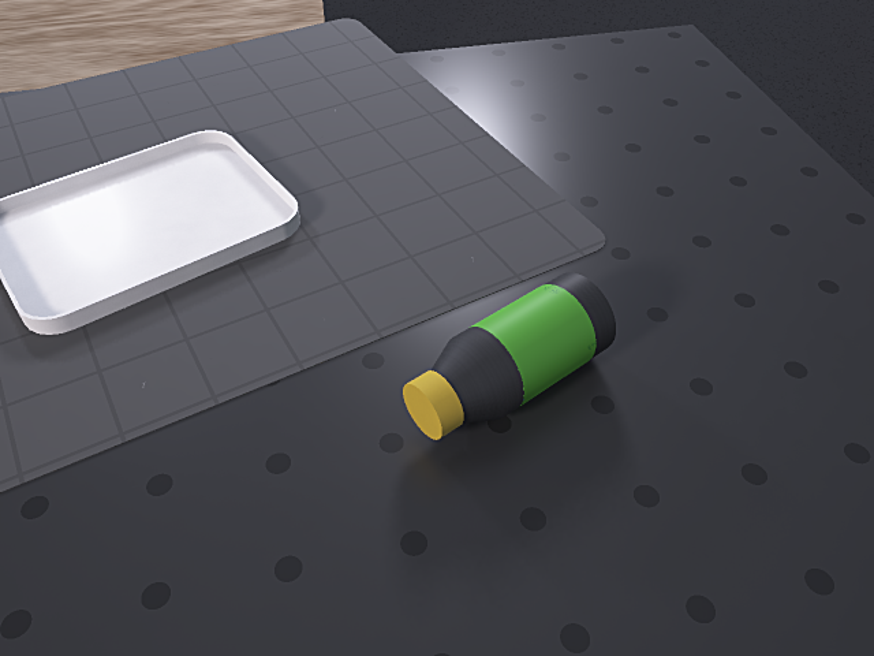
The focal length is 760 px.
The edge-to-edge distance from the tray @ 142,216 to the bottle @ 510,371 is 6.0 inches.
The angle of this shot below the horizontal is 46°.
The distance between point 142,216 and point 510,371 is 10.9 inches.
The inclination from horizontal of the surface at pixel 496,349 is 15°.
